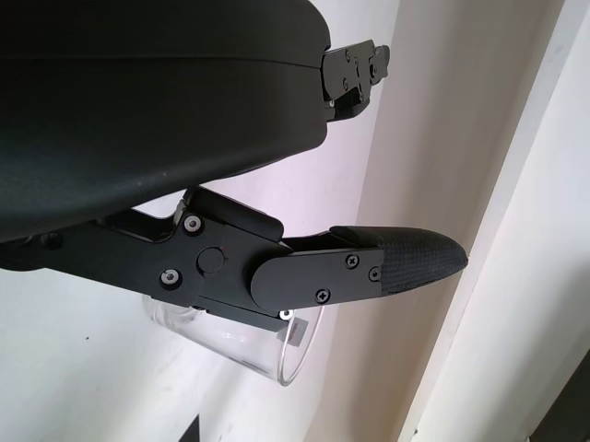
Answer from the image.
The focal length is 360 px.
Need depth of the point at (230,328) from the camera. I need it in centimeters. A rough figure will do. 24 centimeters or so.
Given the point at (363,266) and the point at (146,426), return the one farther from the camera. The point at (146,426), I'd say.
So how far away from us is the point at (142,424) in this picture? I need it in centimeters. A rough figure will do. That's 27 centimeters.
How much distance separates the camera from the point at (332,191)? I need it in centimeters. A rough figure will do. Roughly 51 centimeters.
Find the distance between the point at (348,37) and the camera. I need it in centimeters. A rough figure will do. About 41 centimeters.
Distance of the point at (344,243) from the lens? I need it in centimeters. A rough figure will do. 10 centimeters from the camera.
